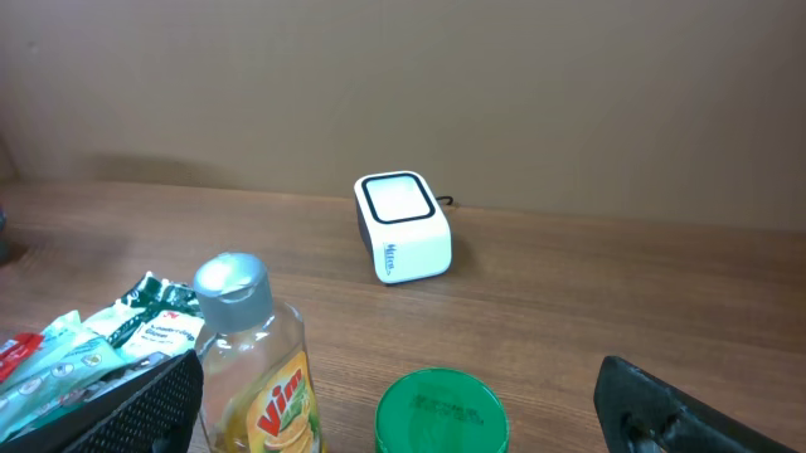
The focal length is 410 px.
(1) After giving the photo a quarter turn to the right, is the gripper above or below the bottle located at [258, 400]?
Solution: below
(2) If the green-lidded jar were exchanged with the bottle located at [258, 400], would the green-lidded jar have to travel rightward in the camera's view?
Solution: no
